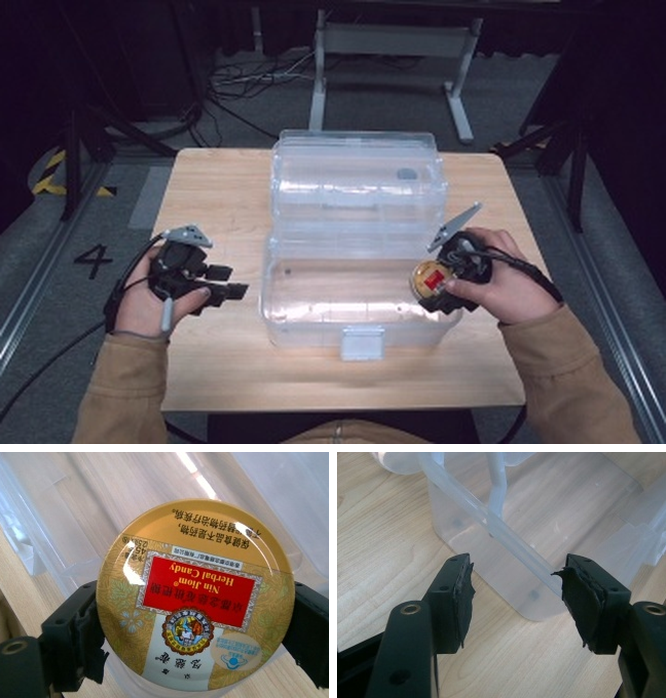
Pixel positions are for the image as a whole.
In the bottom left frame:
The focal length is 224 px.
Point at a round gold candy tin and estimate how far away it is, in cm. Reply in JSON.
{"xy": [195, 593], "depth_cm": 7.4}
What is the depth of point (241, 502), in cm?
22.4
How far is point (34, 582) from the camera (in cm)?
22.2
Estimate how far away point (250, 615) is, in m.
0.075
